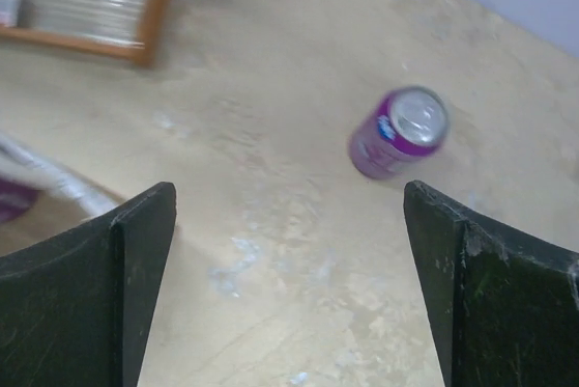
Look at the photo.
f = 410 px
<question>Estimate how much forward motion is left before the fingertips come level with the purple can at pixel column 406, row 129.</question>
<answer>14.0 cm</answer>
<question>is the gripper right of the purple can at pixel column 406, row 129</question>
<answer>No</answer>
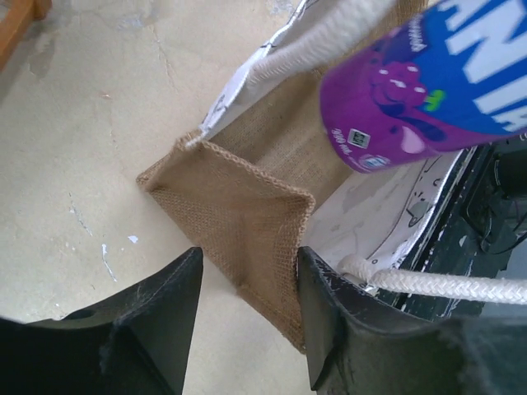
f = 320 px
<question>Estimate how much forward motion is left before the fingertips come level with the bag at pixel column 242, row 191.</question>
<answer>2.8 cm</answer>
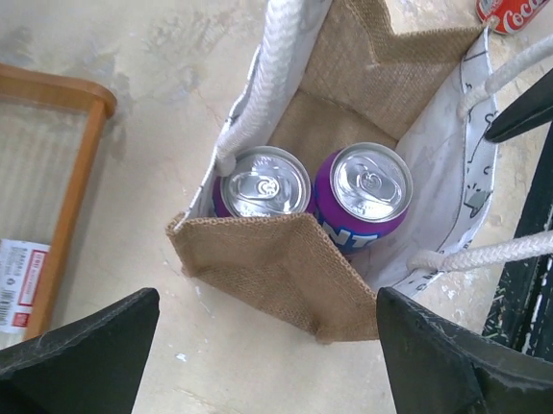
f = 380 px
<question>Estimate how much forward motion is left before the fingertips come level with the paper tag at pixel column 18, row 259.</question>
<answer>9.6 cm</answer>
